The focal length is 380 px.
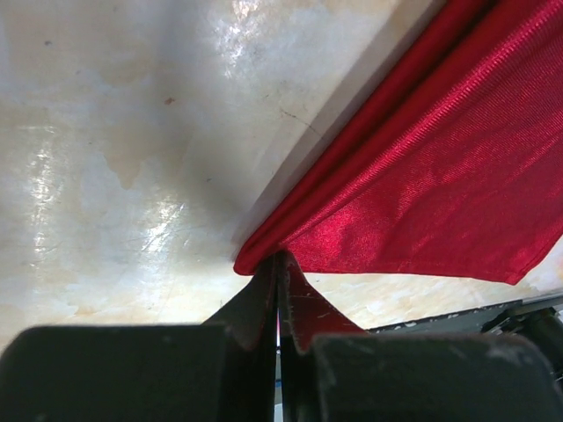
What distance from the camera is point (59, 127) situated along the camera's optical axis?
8.0 centimetres

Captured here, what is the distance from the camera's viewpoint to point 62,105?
0.252 feet

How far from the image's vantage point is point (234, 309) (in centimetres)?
8.9

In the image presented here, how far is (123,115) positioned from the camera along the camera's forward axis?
83mm

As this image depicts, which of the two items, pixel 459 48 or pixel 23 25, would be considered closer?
pixel 23 25

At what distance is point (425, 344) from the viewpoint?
0.03m

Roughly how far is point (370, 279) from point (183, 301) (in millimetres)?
108

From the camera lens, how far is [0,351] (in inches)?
5.32

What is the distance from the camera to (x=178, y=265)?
136 millimetres

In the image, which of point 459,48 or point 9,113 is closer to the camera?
point 9,113

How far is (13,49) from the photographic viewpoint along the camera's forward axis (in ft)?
0.22

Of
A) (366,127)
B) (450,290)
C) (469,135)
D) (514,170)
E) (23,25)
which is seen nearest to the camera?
(23,25)

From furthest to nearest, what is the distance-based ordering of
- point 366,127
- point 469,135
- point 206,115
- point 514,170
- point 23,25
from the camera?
point 514,170 → point 469,135 → point 366,127 → point 206,115 → point 23,25

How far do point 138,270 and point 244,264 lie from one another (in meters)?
0.04

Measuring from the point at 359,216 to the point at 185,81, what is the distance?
9.4 centimetres

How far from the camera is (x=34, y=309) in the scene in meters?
0.12

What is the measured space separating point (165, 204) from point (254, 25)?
56 millimetres

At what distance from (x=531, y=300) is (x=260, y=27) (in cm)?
51.4

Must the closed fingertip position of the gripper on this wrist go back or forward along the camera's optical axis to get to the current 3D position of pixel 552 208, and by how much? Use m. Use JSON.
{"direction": "forward", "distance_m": 0.082}

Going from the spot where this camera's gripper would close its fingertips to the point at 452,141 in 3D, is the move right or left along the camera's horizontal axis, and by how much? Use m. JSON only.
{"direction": "right", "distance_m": 0.064}

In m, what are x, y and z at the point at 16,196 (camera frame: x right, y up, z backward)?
(-0.063, 0.003, -0.089)

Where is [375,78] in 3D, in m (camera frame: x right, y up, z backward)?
(0.025, 0.036, -0.102)

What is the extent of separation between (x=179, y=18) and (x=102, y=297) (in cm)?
10.1

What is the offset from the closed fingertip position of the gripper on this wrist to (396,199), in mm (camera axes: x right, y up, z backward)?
(47, 24, -5)

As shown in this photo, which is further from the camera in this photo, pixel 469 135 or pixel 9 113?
pixel 469 135

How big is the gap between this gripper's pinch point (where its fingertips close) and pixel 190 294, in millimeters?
39

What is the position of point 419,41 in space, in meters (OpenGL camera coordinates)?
(0.035, 0.043, -0.097)
